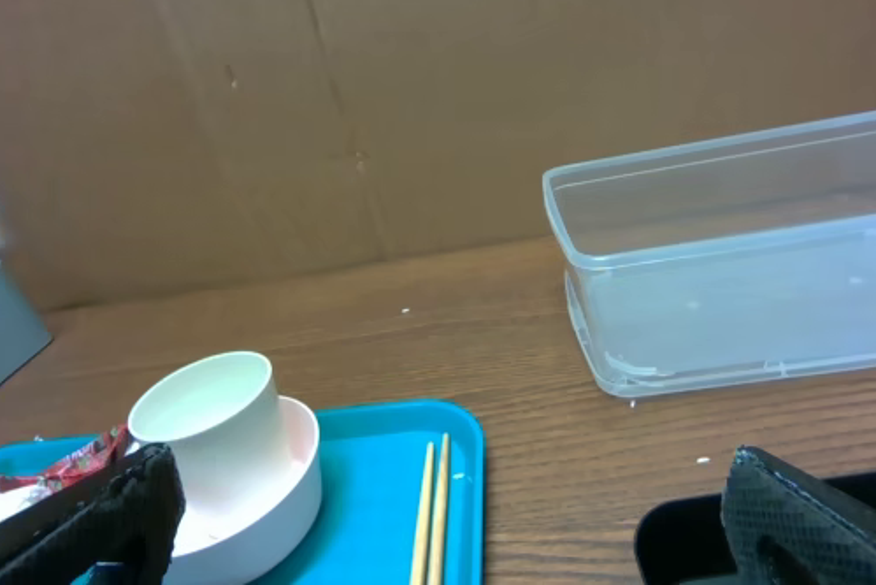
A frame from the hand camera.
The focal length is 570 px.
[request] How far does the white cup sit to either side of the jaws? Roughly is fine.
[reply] Left by 11 cm
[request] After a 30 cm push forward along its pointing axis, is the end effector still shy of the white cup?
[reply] Nope
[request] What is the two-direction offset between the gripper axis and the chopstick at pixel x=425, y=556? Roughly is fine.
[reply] Left by 1 cm, then down by 18 cm
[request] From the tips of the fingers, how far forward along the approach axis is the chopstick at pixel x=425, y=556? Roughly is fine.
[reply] 13 cm
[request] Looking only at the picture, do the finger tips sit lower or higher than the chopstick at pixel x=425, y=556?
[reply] Higher
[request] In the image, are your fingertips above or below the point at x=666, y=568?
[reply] Above
